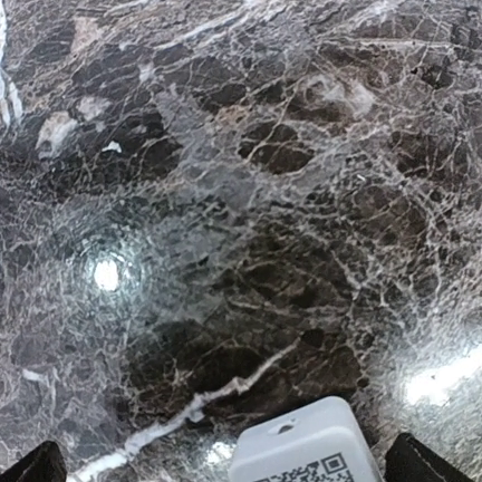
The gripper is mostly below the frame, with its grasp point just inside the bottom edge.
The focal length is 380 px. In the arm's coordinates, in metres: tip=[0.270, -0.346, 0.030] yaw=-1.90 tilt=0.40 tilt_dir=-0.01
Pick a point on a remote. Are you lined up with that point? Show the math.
Remote: pixel (302, 468)
Spot straight below the gripper: (227, 465)
Offset right in the picture ~ 0.019 m
Offset up in the picture ~ 0.006 m
Picture right, in the arm's axes = (cos(yaw), sin(yaw)) = (cos(-1.90), sin(-1.90)) = (-0.323, -0.946)
Picture up, in the arm's axes = (-sin(yaw), cos(yaw)) = (0.946, -0.323)
Move = offset right * picture right + offset up * picture up = 0.019 * (-0.323, -0.946) + 0.006 * (0.946, -0.323) = (0.000, -0.020) m
New position = tip + move = (0.270, -0.346) + (0.000, -0.020) = (0.270, -0.366) m
Distance to move = sqrt(0.000**2 + (-0.020)**2) = 0.02000 m
Lined up (within 0.02 m)? 0.02000 >= 0.02, so no
